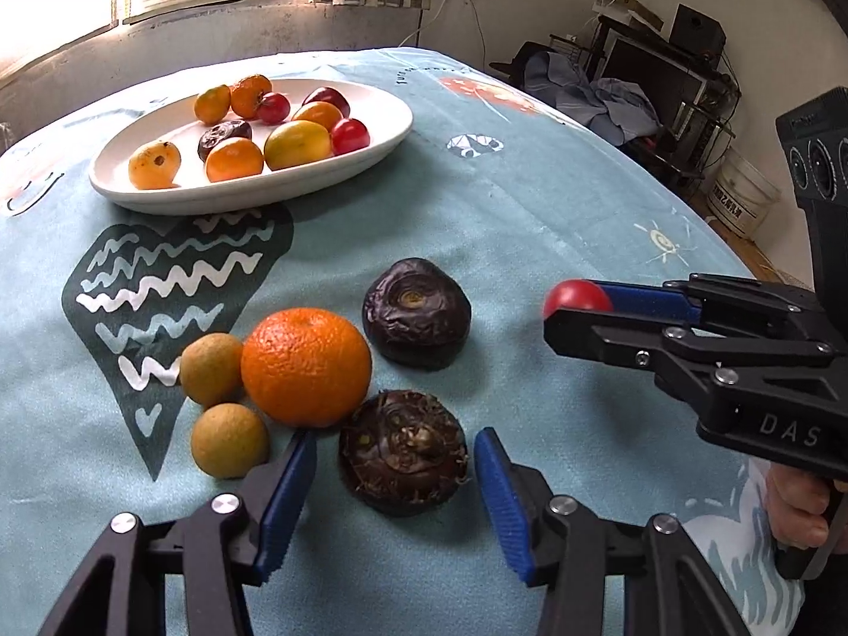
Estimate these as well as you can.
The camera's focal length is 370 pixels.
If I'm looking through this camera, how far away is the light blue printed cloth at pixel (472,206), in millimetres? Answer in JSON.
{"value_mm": 213}
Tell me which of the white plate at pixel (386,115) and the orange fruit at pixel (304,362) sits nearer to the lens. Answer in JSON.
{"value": "orange fruit"}
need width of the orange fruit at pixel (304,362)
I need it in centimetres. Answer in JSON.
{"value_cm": 4.2}
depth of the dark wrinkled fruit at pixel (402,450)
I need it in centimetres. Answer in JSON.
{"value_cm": 10.7}
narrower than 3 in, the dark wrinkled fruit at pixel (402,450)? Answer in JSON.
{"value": true}
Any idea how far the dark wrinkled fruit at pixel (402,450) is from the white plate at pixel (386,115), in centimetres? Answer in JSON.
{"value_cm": 26.8}
